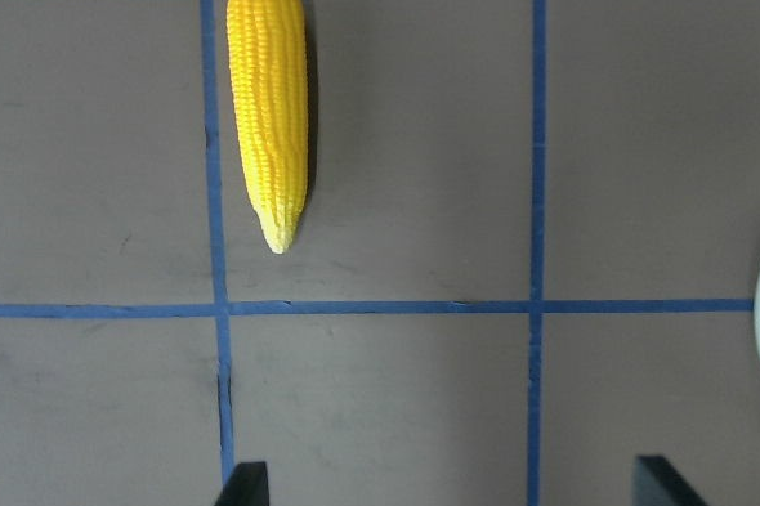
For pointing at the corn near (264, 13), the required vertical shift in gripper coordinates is up.
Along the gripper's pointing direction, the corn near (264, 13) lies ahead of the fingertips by 250 mm.
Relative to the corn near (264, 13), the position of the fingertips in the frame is lower.
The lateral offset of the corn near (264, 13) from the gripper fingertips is 100 mm to the left.
